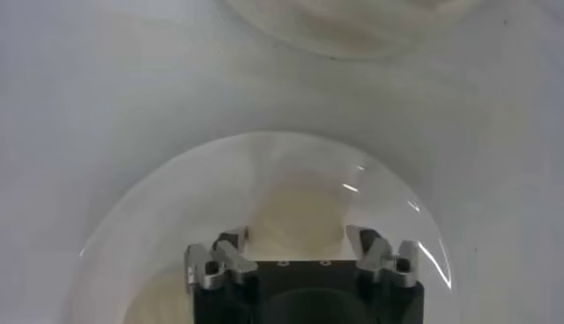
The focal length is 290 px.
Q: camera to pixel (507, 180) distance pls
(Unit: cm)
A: 26.9 centimeters
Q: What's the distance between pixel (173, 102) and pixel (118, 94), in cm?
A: 4.1 centimeters
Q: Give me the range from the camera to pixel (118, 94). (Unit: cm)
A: 22.5 centimeters
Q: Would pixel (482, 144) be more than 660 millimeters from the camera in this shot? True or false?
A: false
